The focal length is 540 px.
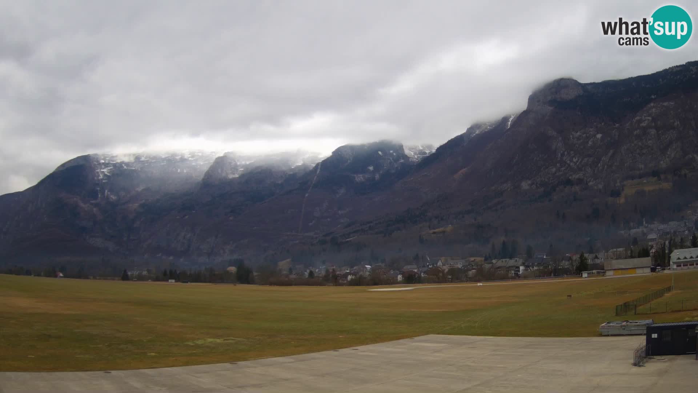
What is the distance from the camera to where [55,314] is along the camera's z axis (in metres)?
53.9

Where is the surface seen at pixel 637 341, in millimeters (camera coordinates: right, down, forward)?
(22567, 11319, 41969)

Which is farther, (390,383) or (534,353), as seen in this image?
(534,353)

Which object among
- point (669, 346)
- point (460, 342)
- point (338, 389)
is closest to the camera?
point (338, 389)

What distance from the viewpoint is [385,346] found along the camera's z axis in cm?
4588

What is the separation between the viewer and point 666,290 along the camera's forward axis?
248 feet

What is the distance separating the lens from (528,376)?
3183 cm

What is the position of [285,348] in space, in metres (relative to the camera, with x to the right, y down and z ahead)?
(-5.30, 12.57, 44.47)

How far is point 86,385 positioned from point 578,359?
99.5ft

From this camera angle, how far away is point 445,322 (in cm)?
6194

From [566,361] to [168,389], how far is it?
82.2ft

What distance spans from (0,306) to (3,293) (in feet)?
64.0

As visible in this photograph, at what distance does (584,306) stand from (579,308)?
198 cm

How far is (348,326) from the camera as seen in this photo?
6038 centimetres

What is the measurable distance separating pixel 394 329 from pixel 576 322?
18.8 m

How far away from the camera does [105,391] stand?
90.6 ft

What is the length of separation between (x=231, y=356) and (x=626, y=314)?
40.5 m

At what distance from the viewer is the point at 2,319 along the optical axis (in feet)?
155

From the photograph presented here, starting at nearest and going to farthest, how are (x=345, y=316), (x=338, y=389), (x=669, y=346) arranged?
(x=338, y=389)
(x=669, y=346)
(x=345, y=316)

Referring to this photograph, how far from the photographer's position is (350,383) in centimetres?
3144

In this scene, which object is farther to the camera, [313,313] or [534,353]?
[313,313]

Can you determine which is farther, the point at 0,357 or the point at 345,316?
the point at 345,316

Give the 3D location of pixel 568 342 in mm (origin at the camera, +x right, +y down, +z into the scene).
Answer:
(17885, 11918, 43750)
